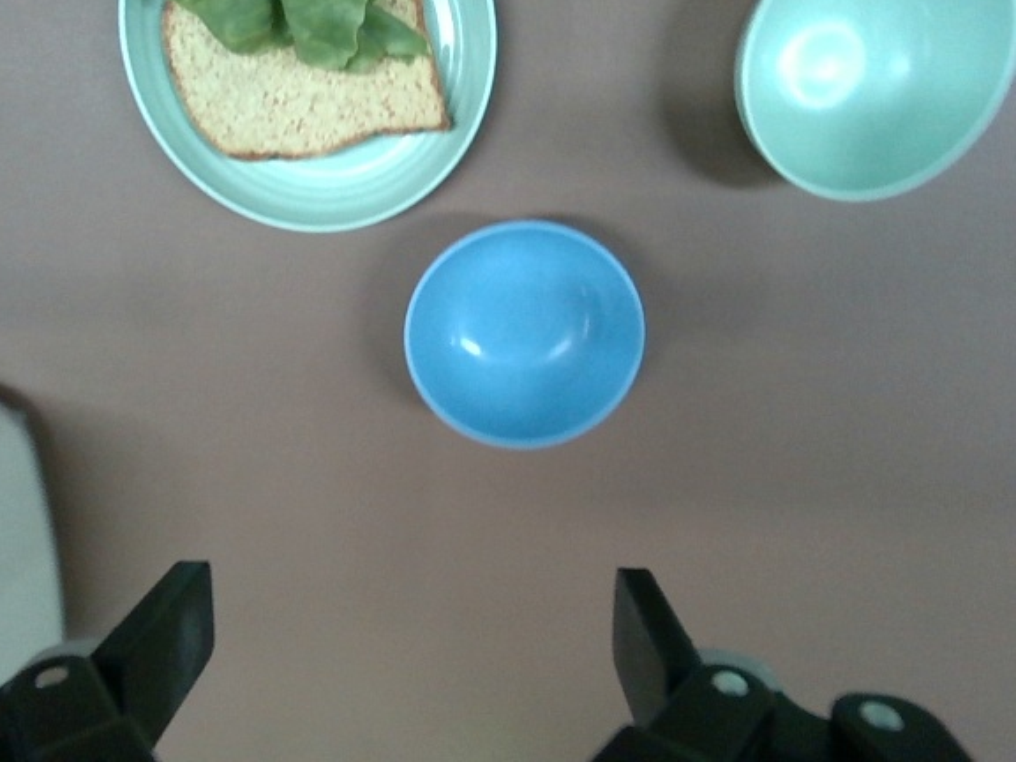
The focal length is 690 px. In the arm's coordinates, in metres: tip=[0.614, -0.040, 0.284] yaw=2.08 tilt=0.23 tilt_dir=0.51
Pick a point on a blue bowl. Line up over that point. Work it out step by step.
Blue bowl: pixel (524, 321)
Spot straight below the gripper: (438, 315)
Offset right in the image ≈ 0.054 m
Offset up in the image ≈ -0.011 m
Image right, in the arm's axes = (cos(yaw), sin(yaw)) = (cos(2.08), sin(2.08)) = (-0.487, 0.873)
Image up, in the arm's axes = (-sin(yaw), cos(yaw)) = (-0.873, -0.487)
Move = offset right × image right + offset up × image up = 0.054 × (-0.487, 0.873) + (-0.011) × (-0.873, -0.487) = (-0.017, 0.052) m
Goal = tip + move = (0.614, -0.040) + (-0.017, 0.052) = (0.597, 0.012) m
Distance to move = √((-0.017)² + 0.052²) = 0.055 m
Lined up before moving (within 0.02 m)? 0.055 ≥ 0.02, so no
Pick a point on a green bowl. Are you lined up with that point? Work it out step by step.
Green bowl: pixel (877, 55)
Spot straight below the gripper: (438, 315)
Offset right in the image ≈ 0.245 m
Offset up in the image ≈ 0.140 m
Image right, in the arm's axes = (cos(yaw), sin(yaw)) = (cos(2.08), sin(2.08)) = (-0.487, 0.873)
Image up, in the arm's axes = (-sin(yaw), cos(yaw)) = (-0.873, -0.487)
Move = offset right × image right + offset up × image up = 0.245 × (-0.487, 0.873) + 0.140 × (-0.873, -0.487) = (-0.242, 0.146) m
Goal = tip + move = (0.614, -0.040) + (-0.242, 0.146) = (0.372, 0.106) m
Distance to move = √((-0.242)² + 0.146²) = 0.283 m
Lined up (within 0.02 m)? 0.283 ≥ 0.02, so no
